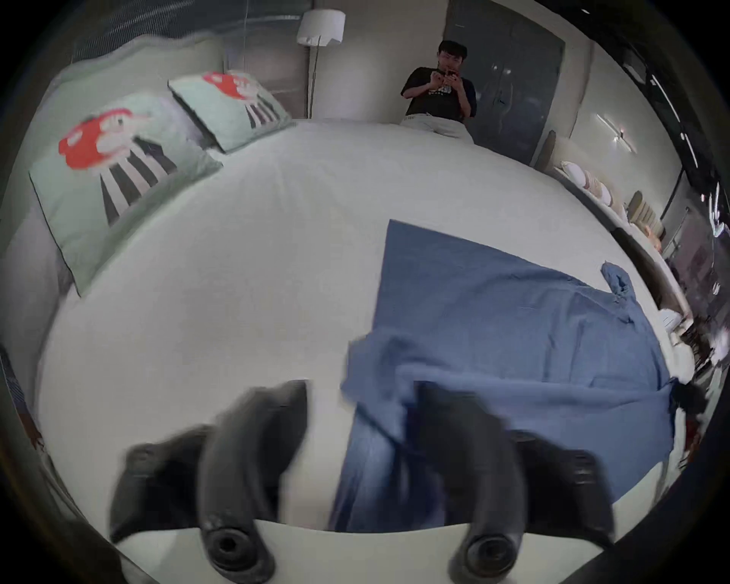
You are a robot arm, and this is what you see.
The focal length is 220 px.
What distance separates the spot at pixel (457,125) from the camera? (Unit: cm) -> About 98.3 cm
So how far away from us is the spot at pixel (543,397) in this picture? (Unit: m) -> About 0.130 m
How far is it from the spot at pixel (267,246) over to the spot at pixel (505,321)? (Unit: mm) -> About 261 mm
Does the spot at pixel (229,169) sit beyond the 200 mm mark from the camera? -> Yes
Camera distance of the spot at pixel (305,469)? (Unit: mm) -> About 104 mm
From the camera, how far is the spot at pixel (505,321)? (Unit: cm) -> About 18.1 cm
